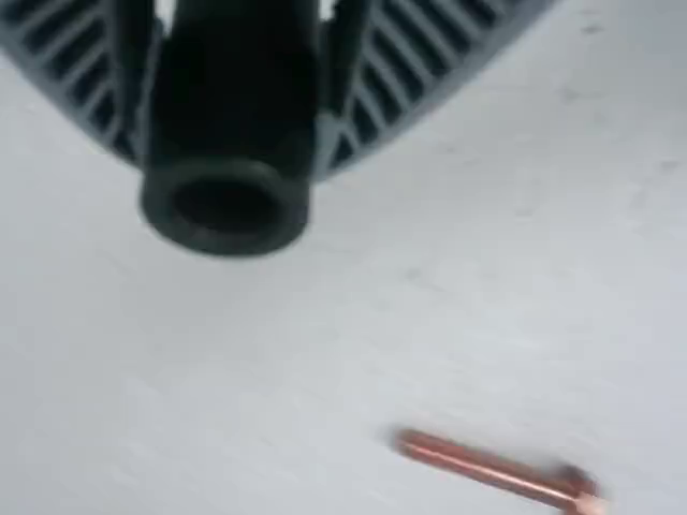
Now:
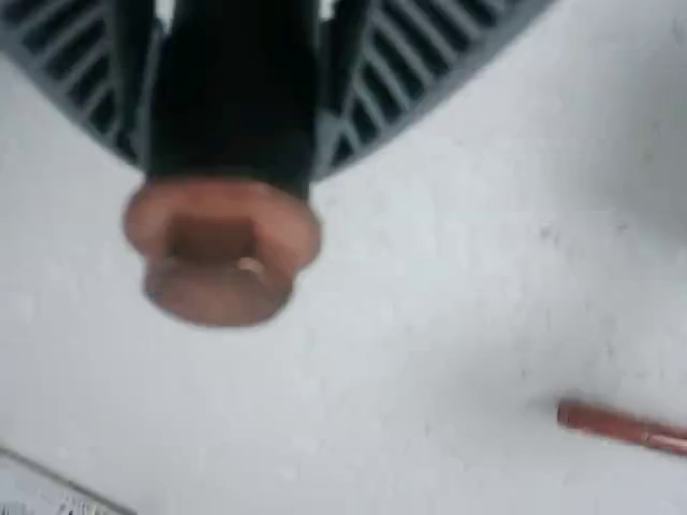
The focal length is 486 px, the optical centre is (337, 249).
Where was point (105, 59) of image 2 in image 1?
on the gripper
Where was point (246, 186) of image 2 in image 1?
moved
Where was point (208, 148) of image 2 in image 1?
on the gripper
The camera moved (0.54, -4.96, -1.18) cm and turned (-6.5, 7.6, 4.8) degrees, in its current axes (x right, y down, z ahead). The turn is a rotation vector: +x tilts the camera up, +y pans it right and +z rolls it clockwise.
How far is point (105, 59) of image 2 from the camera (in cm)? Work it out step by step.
In image 1: it moves with the camera, so can't triangulate
Depth by eye ≈ 10.1 cm
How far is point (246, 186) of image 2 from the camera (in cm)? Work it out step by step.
In image 1: it moved, so can't triangulate
Depth by eye ≈ 9.2 cm
